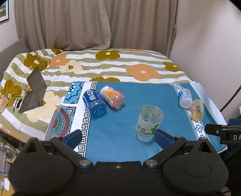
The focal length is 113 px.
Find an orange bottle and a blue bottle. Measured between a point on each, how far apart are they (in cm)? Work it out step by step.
Orange bottle: pixel (113, 98), depth: about 38.7 cm
Blue bottle: pixel (94, 103), depth: about 35.7 cm
Gap in the image plane: about 6.2 cm
Depth gap = 38.7 - 35.7 = 3.0 cm
Total distance = sqrt(gap in the image plane^2 + depth gap^2) = sqrt(6.2^2 + 3.0^2) = 6.9 cm
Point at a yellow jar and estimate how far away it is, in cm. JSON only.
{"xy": [197, 109], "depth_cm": 36.2}
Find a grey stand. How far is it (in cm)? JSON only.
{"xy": [34, 90], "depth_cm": 56.7}
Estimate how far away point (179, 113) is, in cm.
41.8
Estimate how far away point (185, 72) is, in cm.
115.0
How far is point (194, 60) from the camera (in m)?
0.945
